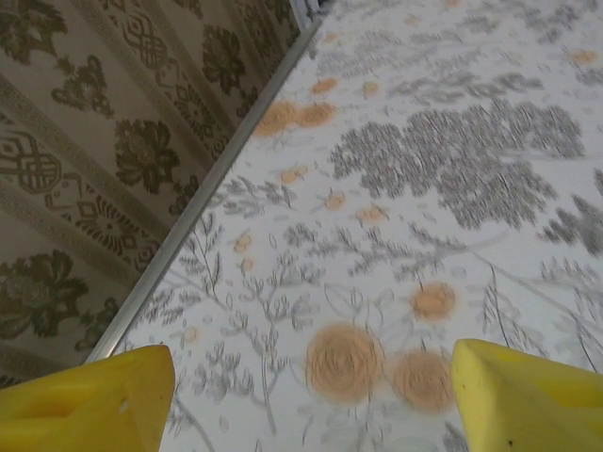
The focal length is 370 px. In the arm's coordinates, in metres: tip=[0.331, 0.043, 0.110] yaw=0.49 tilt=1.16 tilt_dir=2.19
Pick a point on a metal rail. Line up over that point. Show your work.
Metal rail: at (189, 227)
Spot straight below the gripper: (373, 431)
Gap right in the picture ~ -0.133 m
Gap up in the picture ~ 0.159 m
Picture right, in the arm's axes = (cos(yaw), sin(yaw)) = (cos(0.49), sin(0.49)) = (0.882, 0.471)
Picture up, in the arm's axes = (-sin(yaw), cos(yaw)) = (-0.471, 0.882)
Move = gap right * picture right + gap up * picture up = -0.133 * (0.882, 0.471) + 0.159 * (-0.471, 0.882) = (-0.192, 0.078) m
Goal = tip + move = (0.331, 0.043) + (-0.192, 0.078) = (0.139, 0.121) m
Distance to move = sqrt((-0.192)**2 + 0.078**2) = 0.207 m
Lined up before moving (within 0.02 m)? 0.207 >= 0.02, so no
